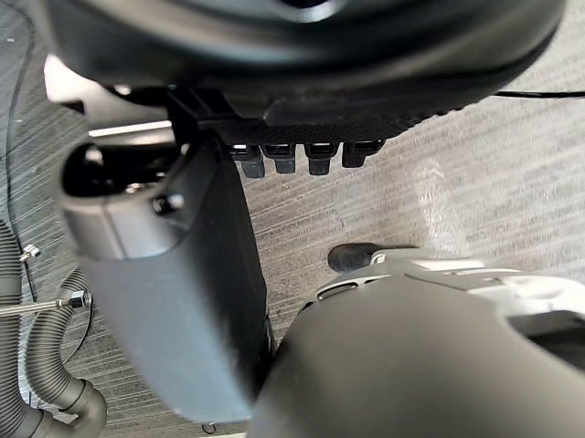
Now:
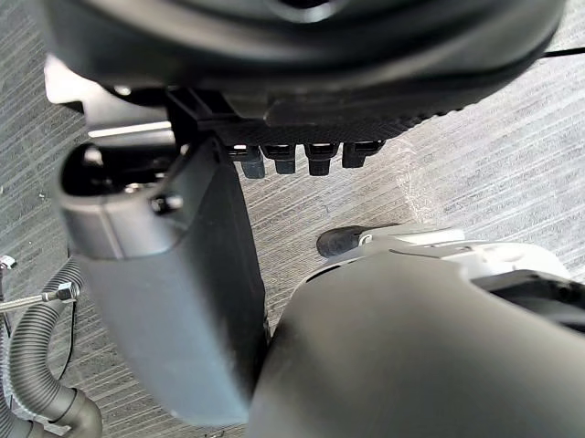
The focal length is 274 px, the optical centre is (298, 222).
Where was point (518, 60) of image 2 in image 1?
on the gripper
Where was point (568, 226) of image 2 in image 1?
out of view
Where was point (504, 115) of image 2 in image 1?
[546, 143]
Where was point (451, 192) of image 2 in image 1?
[475, 220]
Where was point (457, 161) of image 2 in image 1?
[487, 187]
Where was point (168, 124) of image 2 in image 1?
on the gripper
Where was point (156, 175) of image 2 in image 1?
on the gripper
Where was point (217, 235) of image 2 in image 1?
on the gripper
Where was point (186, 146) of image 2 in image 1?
on the gripper
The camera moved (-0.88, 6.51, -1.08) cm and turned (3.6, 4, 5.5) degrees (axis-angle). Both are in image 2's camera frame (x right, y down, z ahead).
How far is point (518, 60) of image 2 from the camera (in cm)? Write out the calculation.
Match in image 1: it moves with the camera, so can't triangulate
Depth by eye ≈ 4.8 cm
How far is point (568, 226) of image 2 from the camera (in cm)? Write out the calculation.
Match in image 1: out of view, so can't triangulate
Depth by eye ≈ 57.7 cm
